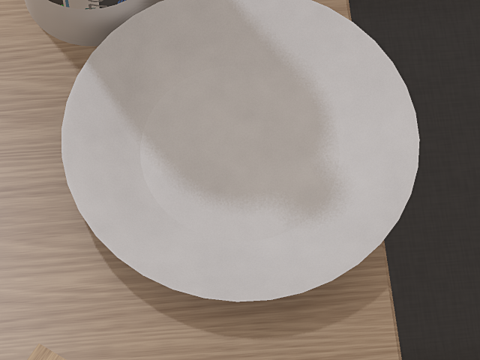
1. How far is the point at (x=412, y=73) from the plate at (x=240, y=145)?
It's about 104.7 centimetres.
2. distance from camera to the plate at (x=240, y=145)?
Around 77.1 centimetres.
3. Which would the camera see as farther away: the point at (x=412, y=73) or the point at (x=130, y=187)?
The point at (x=412, y=73), by depth.
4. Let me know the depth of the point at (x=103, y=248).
About 74.4 centimetres.
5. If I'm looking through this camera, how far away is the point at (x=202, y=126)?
It's about 77.6 centimetres away.
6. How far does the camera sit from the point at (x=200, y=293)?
About 70.8 centimetres.
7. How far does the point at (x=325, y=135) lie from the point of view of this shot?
Roughly 77.5 centimetres.
